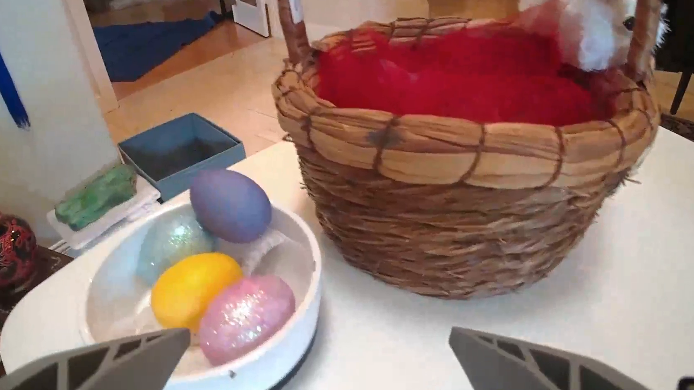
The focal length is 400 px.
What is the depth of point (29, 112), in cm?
108.4
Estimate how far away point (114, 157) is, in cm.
135.5
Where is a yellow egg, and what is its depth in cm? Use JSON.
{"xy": [193, 287], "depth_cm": 21.5}
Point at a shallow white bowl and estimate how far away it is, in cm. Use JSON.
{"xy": [250, 378], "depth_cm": 19.3}
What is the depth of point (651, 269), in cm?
26.4
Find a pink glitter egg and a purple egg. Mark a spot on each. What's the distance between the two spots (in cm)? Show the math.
Pink glitter egg: pixel (246, 317), depth ≈ 19.5 cm
Purple egg: pixel (229, 206), depth ≈ 23.1 cm
Offset across the image ≈ 5.8 cm
Depth offset = 23.1 - 19.5 = 3.6 cm
Total distance = √(offset across the image² + depth offset²) = √(5.8² + 3.6²) = 6.8 cm
